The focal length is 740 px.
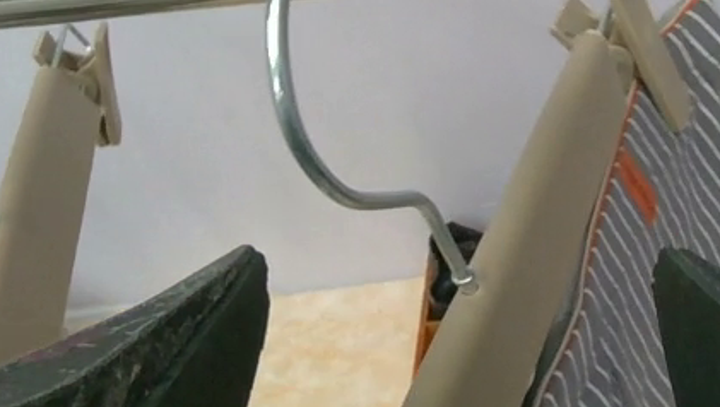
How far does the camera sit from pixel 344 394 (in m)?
0.744

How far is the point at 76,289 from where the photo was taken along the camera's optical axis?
3.052ft

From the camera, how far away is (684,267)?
4.91 inches

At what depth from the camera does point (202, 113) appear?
69.3cm

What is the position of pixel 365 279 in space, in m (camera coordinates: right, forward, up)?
(0.009, 0.832, -0.083)

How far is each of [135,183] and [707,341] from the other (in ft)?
2.361

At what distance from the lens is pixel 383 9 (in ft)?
1.905

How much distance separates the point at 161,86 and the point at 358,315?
307 mm

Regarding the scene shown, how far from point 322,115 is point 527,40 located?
0.650ft

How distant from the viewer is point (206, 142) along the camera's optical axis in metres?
0.719

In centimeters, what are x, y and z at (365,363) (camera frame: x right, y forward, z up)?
(0.8, 76.0, -15.9)

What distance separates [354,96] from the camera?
0.648 m

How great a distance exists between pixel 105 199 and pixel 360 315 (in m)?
0.284

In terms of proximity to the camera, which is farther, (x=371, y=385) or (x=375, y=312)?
(x=375, y=312)

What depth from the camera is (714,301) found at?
108mm

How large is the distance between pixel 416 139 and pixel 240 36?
17.5cm

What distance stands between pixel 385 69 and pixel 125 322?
53.1 centimetres

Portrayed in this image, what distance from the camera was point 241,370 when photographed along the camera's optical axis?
136 mm

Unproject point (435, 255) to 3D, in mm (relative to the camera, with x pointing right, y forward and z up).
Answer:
(76, 730, -51)
